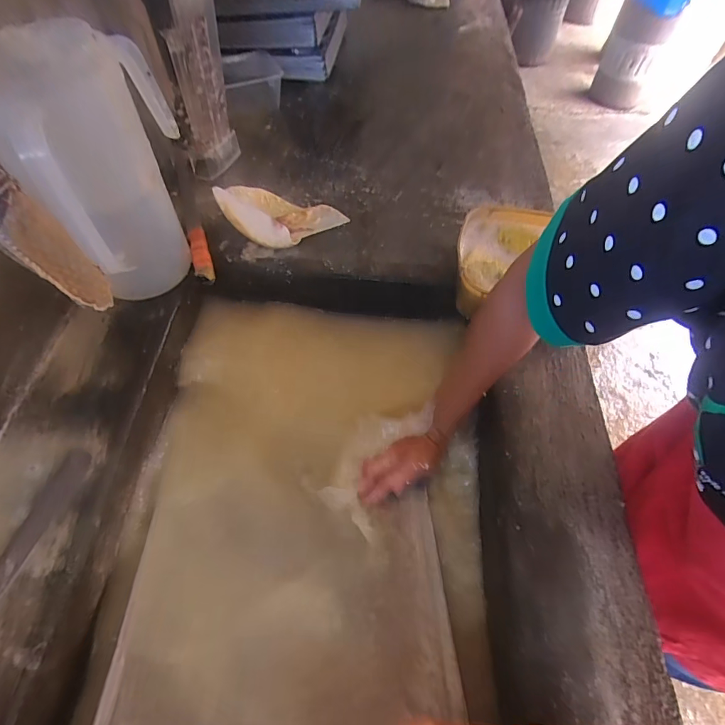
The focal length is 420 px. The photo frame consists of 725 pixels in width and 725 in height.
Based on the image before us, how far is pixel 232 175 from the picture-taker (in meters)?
0.778

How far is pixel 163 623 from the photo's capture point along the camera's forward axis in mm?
407

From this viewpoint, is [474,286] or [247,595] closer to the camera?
[247,595]

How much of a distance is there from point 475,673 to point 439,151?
822 millimetres

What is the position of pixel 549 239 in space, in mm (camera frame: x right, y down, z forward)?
(136, -89, 314)

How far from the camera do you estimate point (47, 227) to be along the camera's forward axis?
0.192m

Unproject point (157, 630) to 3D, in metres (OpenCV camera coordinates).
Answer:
(-0.204, 0.268, 0.402)

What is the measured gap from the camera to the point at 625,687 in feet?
1.158

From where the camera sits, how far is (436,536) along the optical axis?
0.491 m

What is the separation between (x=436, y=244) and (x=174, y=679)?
2.079 feet

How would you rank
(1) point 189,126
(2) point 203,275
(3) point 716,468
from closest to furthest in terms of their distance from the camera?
(3) point 716,468
(2) point 203,275
(1) point 189,126

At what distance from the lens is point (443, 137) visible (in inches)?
33.37

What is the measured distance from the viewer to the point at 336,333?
0.654 meters

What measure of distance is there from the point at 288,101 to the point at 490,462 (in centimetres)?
85.0

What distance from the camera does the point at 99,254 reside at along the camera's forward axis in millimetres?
458

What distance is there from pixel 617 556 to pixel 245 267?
59.2cm

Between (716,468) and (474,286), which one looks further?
(474,286)

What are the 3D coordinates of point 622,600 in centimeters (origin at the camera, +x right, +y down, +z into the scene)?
(25.0, 23.0, 39.1)

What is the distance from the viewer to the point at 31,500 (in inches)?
17.04

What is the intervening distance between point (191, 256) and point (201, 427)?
24.9cm

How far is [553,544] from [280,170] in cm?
72.1

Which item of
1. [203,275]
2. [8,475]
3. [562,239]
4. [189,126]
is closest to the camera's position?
[562,239]
